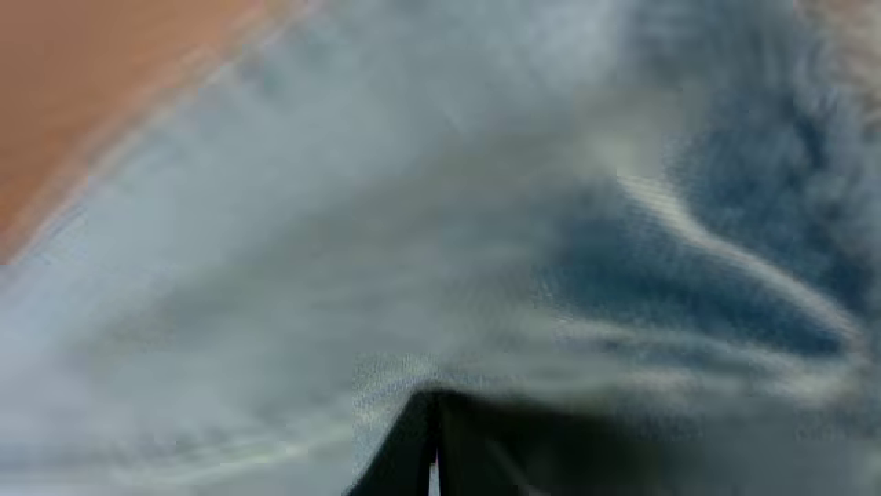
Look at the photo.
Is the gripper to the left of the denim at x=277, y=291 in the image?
No

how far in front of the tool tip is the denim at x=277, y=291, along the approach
The denim at x=277, y=291: 0.039 m.

